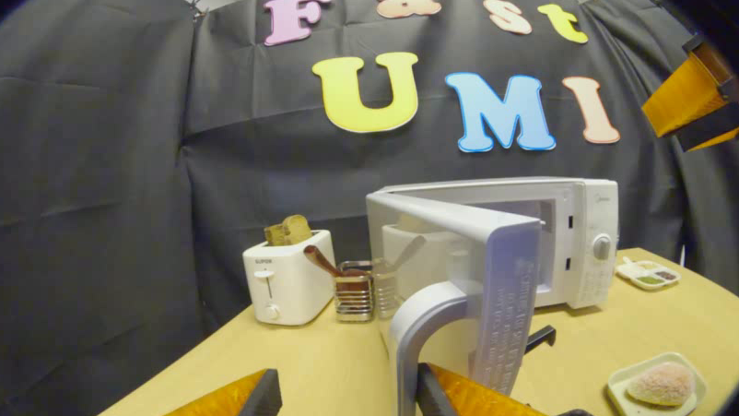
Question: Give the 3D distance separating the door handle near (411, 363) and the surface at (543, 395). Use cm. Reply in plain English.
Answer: The Euclidean distance from the door handle near (411, 363) to the surface at (543, 395) measures 29 cm.

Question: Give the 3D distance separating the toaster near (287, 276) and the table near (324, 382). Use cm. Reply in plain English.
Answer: The Euclidean distance from the toaster near (287, 276) to the table near (324, 382) measures 23 cm.

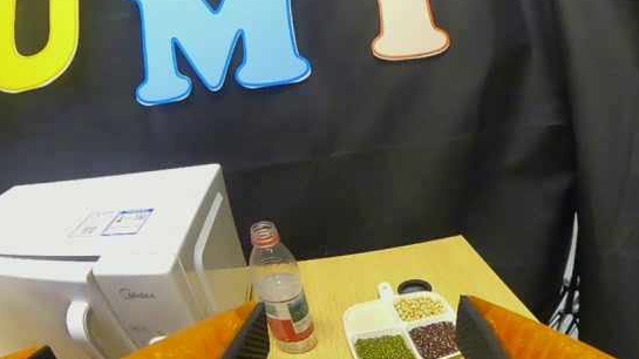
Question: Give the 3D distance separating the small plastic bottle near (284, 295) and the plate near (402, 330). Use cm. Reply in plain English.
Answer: The Euclidean distance from the small plastic bottle near (284, 295) to the plate near (402, 330) measures 17 cm.

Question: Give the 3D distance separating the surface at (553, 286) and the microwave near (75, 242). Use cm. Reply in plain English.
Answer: The Euclidean distance from the surface at (553, 286) to the microwave near (75, 242) measures 98 cm.

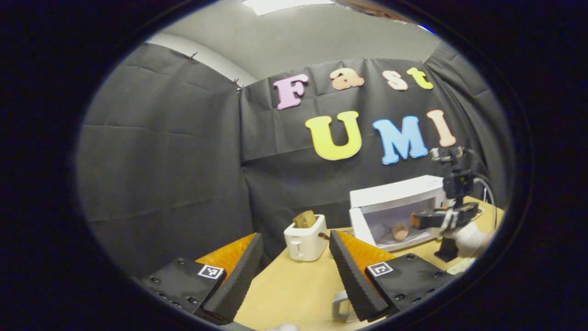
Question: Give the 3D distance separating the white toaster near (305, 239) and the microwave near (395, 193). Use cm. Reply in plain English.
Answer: The Euclidean distance from the white toaster near (305, 239) to the microwave near (395, 193) measures 40 cm.

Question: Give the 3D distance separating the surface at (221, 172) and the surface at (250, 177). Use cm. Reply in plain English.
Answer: The Euclidean distance from the surface at (221, 172) to the surface at (250, 177) measures 22 cm.

